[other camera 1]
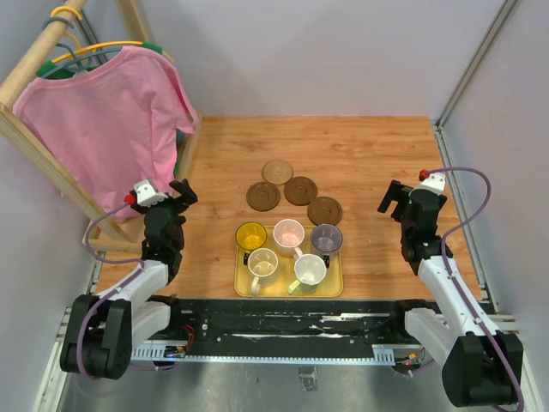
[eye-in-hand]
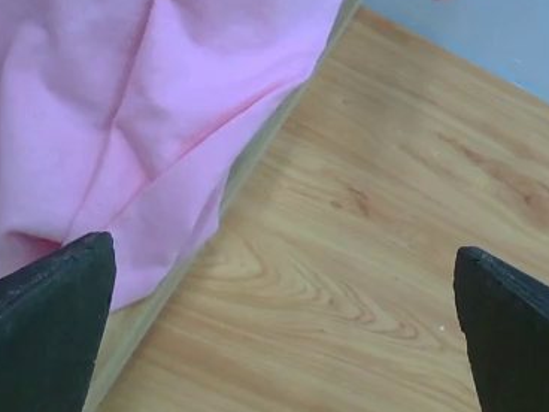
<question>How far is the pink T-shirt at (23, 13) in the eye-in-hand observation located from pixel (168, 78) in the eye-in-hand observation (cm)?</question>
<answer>6.1 cm</answer>
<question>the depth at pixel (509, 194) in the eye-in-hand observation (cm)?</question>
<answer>46.0 cm</answer>
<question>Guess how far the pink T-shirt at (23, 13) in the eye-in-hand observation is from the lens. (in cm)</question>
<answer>22.2 cm</answer>
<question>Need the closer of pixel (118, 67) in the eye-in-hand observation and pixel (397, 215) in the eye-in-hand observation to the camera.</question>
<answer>pixel (118, 67) in the eye-in-hand observation</answer>
